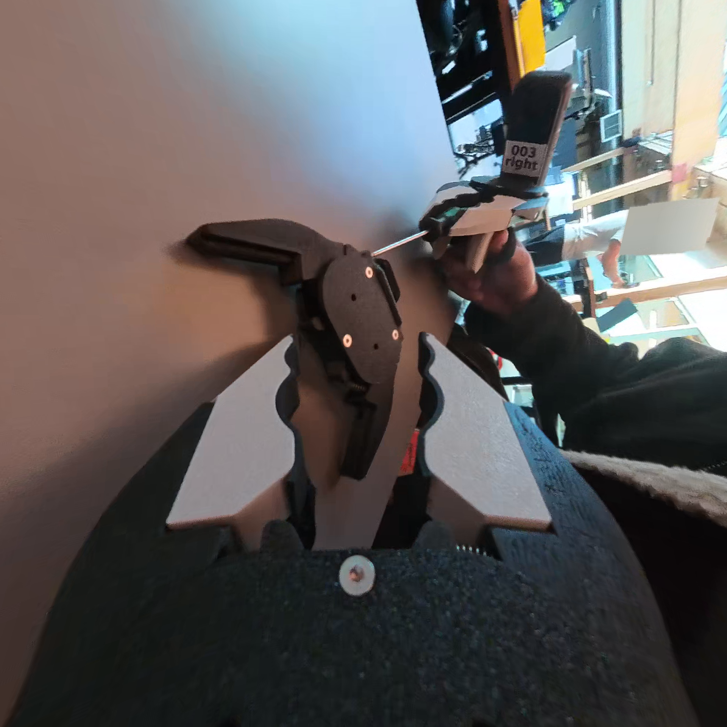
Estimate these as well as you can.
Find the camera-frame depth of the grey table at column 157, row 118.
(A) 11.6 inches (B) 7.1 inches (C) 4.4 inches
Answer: C
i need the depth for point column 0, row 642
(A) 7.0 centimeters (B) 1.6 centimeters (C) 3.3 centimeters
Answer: A
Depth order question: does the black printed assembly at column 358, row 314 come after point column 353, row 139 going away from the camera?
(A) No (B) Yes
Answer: A
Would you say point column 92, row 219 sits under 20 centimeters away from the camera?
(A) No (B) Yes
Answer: B
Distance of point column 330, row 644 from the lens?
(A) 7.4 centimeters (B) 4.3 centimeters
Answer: B
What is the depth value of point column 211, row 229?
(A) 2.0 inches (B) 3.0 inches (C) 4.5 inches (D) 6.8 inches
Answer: C
